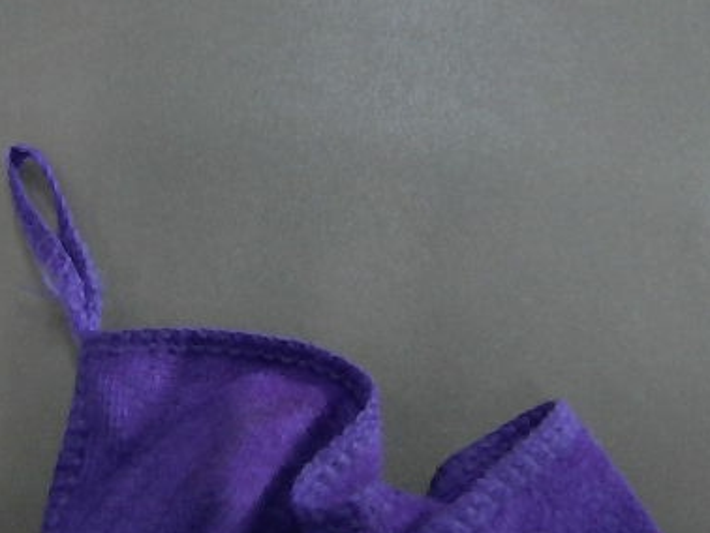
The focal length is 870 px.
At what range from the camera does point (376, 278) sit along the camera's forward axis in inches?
7.72

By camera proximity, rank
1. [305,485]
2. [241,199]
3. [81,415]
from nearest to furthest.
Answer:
1. [305,485]
2. [81,415]
3. [241,199]

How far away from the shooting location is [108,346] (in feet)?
0.60

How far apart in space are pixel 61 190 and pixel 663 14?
0.500ft

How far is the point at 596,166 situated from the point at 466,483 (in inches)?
3.42

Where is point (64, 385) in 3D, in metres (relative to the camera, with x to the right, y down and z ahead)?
(-0.062, 0.026, 0.185)

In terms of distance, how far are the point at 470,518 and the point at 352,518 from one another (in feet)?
0.07

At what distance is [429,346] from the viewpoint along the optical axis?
0.630 ft

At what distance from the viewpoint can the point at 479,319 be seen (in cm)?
19.4

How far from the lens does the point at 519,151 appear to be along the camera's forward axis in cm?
20.7

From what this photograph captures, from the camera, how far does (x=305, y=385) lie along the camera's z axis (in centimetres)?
17.9

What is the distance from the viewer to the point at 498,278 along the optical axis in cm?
19.7

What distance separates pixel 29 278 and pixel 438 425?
9.6 centimetres

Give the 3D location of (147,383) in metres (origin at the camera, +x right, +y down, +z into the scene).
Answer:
(-0.043, 0.024, 0.179)

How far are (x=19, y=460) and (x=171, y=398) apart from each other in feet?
0.12

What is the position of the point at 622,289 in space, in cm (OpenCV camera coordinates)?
(6.1, 0.5, 19.8)

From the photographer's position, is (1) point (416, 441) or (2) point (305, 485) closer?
(2) point (305, 485)

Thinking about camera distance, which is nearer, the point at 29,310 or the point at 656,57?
the point at 29,310

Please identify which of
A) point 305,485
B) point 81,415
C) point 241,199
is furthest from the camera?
point 241,199

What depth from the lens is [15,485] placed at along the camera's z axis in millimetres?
178

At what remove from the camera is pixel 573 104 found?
212 millimetres

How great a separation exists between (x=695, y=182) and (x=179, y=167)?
0.12 meters

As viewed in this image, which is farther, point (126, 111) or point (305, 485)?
point (126, 111)
